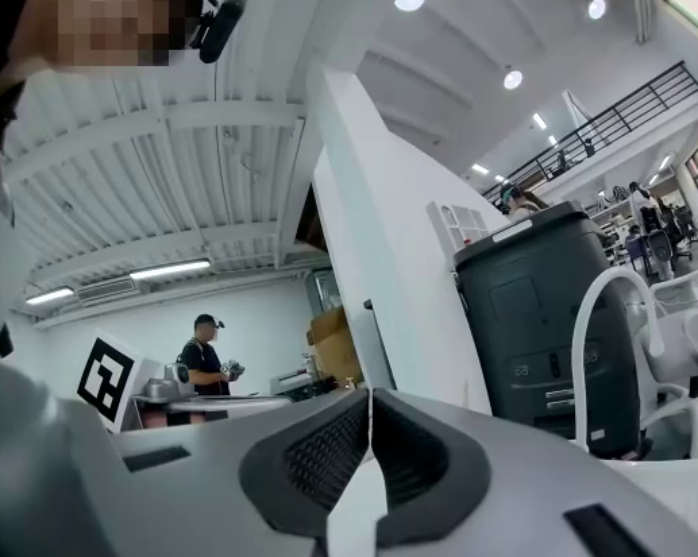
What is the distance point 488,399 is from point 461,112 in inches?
236.49

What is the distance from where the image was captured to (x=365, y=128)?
77.7 centimetres

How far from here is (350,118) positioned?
0.769 metres

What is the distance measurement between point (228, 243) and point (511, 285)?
3.457 meters

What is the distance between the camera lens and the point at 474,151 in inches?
173.33

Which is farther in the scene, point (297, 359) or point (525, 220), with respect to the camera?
point (297, 359)

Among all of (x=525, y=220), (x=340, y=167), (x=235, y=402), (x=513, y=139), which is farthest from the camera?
(x=513, y=139)

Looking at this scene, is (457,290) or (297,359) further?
(297,359)

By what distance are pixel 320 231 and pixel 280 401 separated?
2.900 meters

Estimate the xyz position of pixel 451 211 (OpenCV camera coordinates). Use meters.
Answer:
(1.082, -0.741, 1.978)

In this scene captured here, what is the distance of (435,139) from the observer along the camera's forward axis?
4467mm

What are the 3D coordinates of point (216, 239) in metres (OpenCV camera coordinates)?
(-1.725, -0.519, 2.462)

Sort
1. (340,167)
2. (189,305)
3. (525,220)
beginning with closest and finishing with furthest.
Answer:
(525,220) → (340,167) → (189,305)

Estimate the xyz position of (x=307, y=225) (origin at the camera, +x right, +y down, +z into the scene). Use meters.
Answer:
(-0.576, -0.720, 2.772)

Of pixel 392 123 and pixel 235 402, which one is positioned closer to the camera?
pixel 235 402

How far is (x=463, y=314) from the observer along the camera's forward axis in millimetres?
628

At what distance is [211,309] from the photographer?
3.433 meters

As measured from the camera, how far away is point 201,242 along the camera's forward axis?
2.280m

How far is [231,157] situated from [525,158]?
630.4 cm

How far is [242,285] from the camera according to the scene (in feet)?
12.078

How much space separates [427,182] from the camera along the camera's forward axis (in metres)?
2.073

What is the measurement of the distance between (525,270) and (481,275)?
0.151 metres

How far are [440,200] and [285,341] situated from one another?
3.341 m
